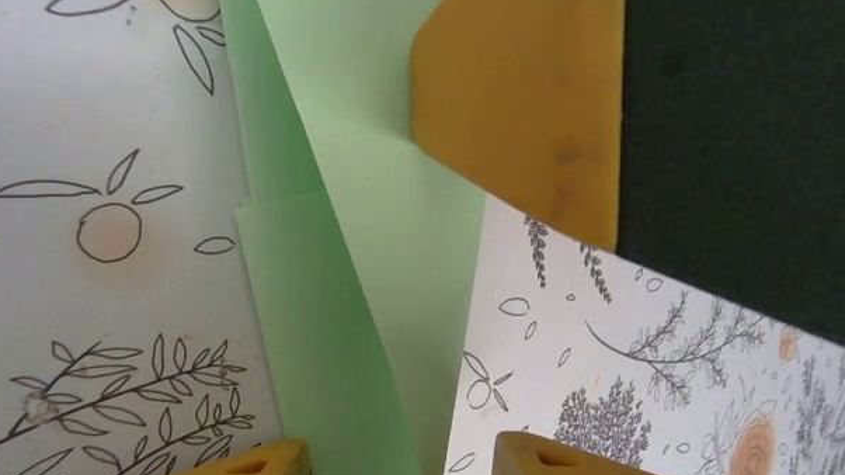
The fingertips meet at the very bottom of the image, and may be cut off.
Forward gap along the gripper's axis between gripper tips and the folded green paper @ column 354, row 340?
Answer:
0.8 cm
